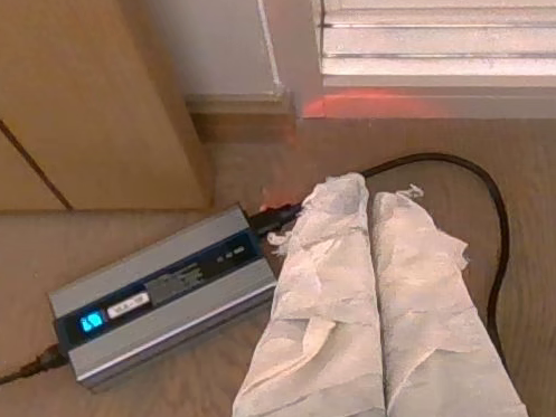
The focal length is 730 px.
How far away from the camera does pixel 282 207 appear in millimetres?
806

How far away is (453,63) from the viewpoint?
816mm

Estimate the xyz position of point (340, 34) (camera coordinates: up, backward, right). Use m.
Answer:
(0.202, -0.848, 0.073)

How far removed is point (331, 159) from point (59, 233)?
333 millimetres

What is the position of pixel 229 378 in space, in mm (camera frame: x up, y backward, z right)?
(-179, -758, -50)

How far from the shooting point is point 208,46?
767mm

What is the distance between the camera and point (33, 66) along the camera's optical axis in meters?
0.60

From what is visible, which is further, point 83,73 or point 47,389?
point 47,389

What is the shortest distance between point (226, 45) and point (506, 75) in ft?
1.01

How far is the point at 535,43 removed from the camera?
0.81m

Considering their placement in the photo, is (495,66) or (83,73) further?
(495,66)

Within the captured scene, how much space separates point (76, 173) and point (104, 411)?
0.25m

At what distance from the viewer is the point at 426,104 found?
33.51 inches

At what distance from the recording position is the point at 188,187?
2.580 feet

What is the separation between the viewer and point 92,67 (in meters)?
0.61

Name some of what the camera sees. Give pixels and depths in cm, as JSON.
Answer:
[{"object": "power brick", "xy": [157, 295], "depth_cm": 75.1}]

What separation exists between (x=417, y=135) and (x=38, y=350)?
0.50 metres
